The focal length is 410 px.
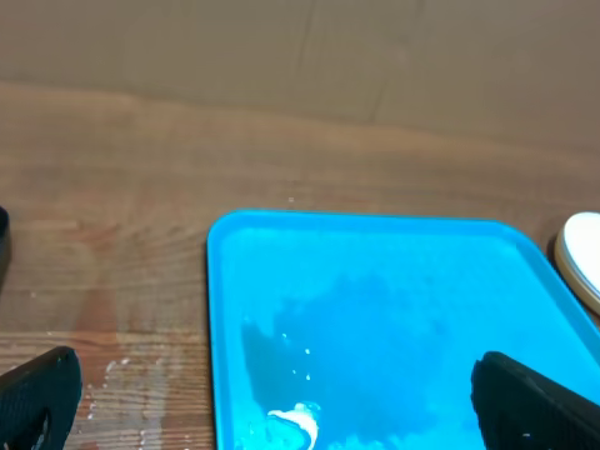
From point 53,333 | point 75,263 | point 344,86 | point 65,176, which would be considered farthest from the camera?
point 344,86

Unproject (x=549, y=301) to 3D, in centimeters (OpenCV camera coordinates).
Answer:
(29.0, 9.0, 48.7)

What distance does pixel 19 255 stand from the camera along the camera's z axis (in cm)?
35.2

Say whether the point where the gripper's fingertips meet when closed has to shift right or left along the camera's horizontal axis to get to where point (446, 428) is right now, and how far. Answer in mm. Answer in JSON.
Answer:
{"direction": "right", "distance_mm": 131}

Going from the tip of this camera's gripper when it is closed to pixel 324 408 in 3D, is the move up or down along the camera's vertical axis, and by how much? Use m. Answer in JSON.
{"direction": "down", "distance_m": 0.116}

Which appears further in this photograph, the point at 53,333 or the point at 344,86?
the point at 344,86

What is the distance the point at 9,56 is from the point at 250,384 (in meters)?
0.522

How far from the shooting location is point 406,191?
1.860 feet

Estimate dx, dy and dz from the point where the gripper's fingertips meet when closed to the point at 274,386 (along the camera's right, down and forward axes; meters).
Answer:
(-0.015, 0.100, 0.240)

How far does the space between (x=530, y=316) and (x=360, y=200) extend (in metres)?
0.233

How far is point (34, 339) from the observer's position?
30.8cm

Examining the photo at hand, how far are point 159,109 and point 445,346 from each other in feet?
1.530

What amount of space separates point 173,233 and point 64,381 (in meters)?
0.341

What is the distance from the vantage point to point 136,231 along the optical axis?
405 mm

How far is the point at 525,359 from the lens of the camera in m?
0.421

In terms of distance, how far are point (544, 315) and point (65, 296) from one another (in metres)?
0.497

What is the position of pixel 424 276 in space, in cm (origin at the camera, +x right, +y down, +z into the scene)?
(13.9, 5.8, 46.4)

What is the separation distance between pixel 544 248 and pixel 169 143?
0.513 metres

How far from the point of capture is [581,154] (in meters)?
0.775

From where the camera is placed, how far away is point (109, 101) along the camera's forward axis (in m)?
0.542

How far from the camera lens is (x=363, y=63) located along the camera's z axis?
0.595m

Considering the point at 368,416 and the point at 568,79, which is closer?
the point at 368,416

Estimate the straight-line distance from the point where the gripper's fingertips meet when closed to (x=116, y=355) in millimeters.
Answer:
273

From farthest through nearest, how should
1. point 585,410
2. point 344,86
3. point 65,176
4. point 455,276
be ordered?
point 344,86, point 455,276, point 65,176, point 585,410

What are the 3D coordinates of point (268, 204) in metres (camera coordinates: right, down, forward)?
(-0.039, -0.024, 0.482)

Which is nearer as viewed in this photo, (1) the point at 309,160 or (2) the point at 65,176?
(2) the point at 65,176

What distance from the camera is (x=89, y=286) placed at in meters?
0.351
